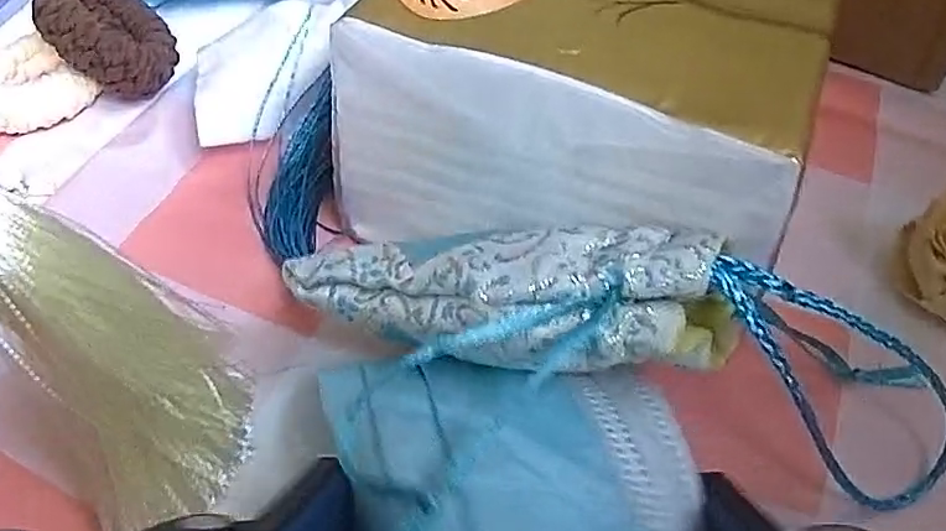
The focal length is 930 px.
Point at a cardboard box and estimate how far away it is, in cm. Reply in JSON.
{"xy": [606, 46], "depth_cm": 17.2}
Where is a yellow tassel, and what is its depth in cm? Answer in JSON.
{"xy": [152, 397], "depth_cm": 14.2}
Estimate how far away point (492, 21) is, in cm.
17.5
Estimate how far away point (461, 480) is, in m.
0.122
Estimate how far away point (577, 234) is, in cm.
15.6
